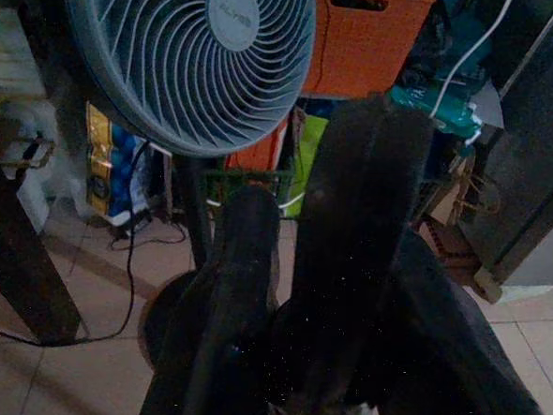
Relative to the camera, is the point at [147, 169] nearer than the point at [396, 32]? No.
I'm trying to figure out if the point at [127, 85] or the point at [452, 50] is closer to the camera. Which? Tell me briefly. Should be the point at [127, 85].
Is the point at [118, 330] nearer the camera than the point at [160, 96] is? No.
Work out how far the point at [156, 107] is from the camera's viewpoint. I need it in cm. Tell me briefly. Close to 30.5 cm.
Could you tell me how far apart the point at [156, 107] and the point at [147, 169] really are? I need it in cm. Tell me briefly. approx 73.2 cm
